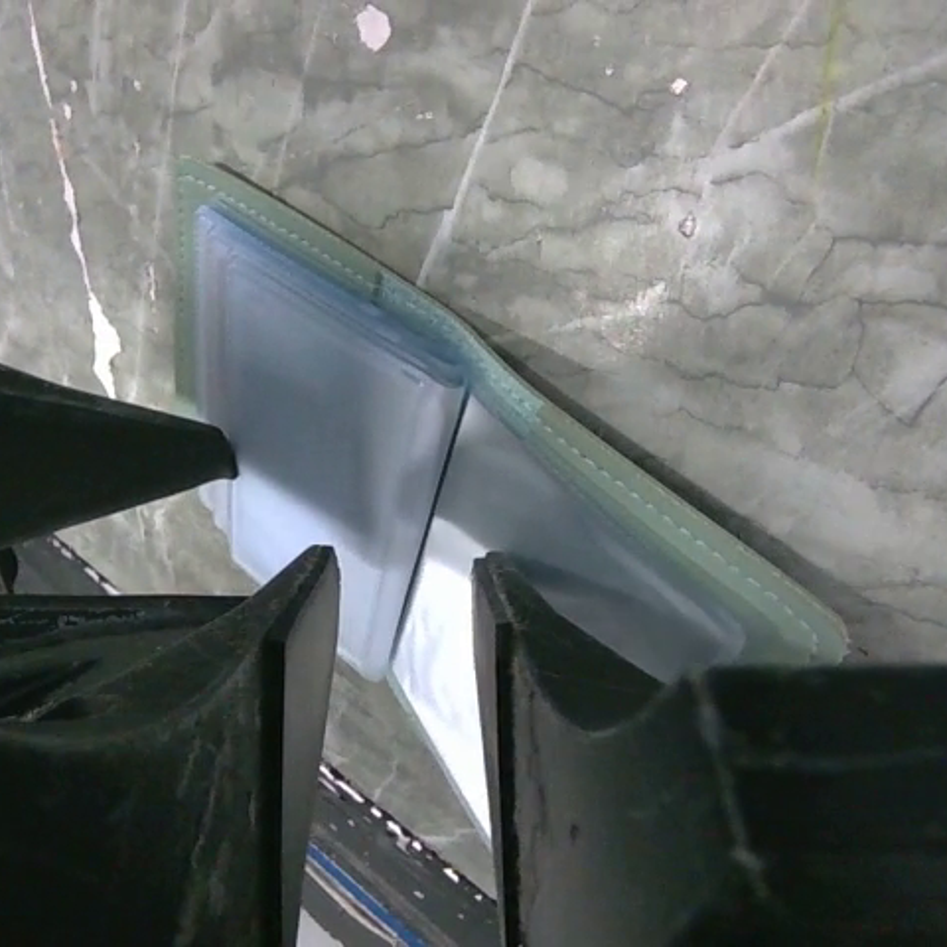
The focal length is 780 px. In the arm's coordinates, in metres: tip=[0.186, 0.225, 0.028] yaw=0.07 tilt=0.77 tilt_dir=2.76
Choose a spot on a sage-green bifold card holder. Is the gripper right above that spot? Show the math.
Sage-green bifold card holder: pixel (391, 442)
Where the gripper would land: (469, 519)
Gap right in the image ≈ -0.017 m
Gap up in the image ≈ 0.013 m
Image right, in the arm's axes = (cos(yaw), sin(yaw)) = (cos(0.07), sin(0.07)) = (0.998, 0.070)
Image up, in the arm's axes = (-sin(yaw), cos(yaw)) = (-0.070, 0.998)
Move = gap right × image right + gap up × image up = -0.017 × (0.998, 0.070) + 0.013 × (-0.070, 0.998) = (-0.018, 0.012) m
New position = tip + move = (0.186, 0.225) + (-0.018, 0.012) = (0.168, 0.237) m
Length of the move = √((-0.018)² + 0.012²) = 0.022 m
Lined up (within 0.02 m)? 0.022 ≥ 0.02, so no
